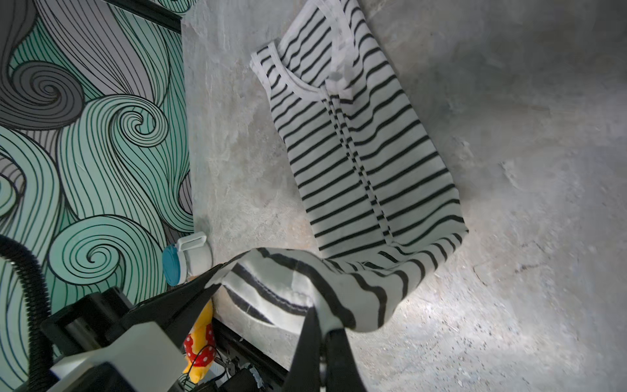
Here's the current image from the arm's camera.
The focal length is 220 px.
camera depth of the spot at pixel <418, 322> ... 25 cm
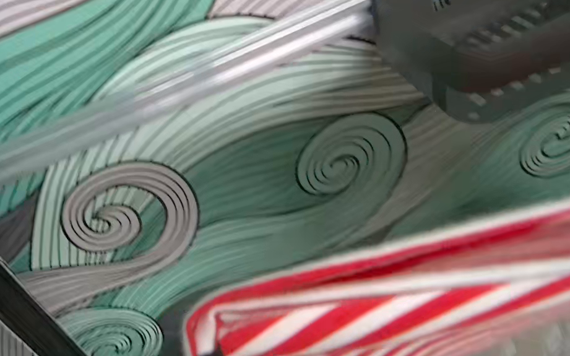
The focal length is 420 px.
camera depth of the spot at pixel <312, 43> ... 42 cm
